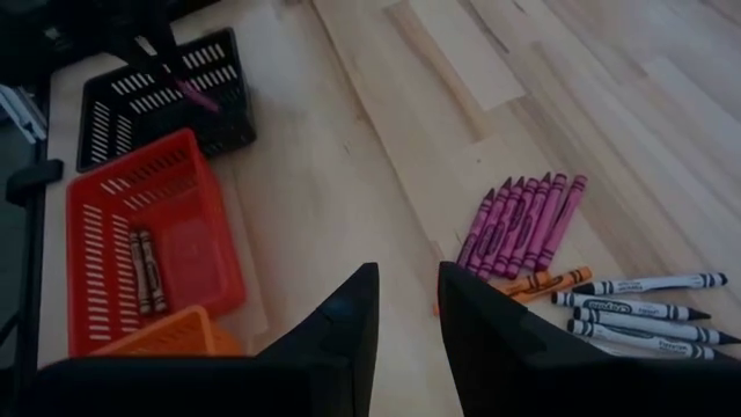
From fingertips to the red basket near (104,209), what's the distance, in mm?
Answer:
322
